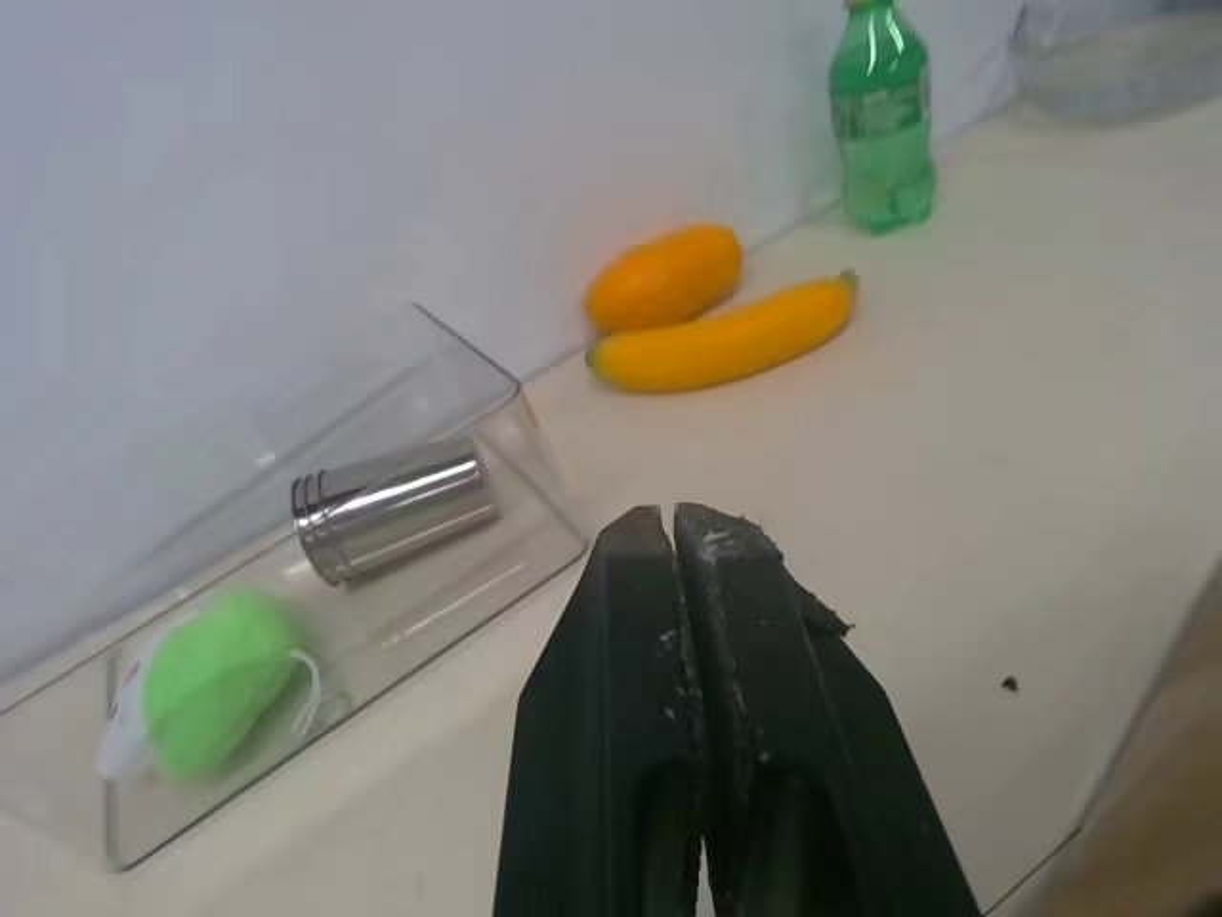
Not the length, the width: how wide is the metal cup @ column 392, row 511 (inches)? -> 2.0 in
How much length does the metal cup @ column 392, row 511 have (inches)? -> 3.8 in
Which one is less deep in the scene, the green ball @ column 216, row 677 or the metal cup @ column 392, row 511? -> the green ball
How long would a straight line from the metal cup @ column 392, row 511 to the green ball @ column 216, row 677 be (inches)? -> 4.1 in
